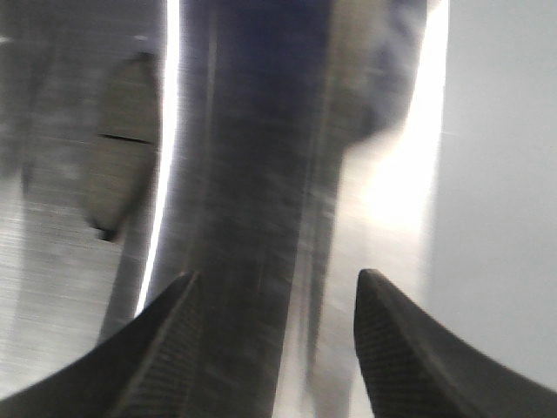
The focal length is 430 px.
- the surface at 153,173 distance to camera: 252 millimeters.
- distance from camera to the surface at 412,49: 267 millimeters.
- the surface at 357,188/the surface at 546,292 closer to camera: The surface at 357,188.
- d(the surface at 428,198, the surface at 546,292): 820 millimeters.
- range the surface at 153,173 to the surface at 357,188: 121 millimeters.
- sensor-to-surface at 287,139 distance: 264 millimeters.
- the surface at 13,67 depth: 275 millimeters.
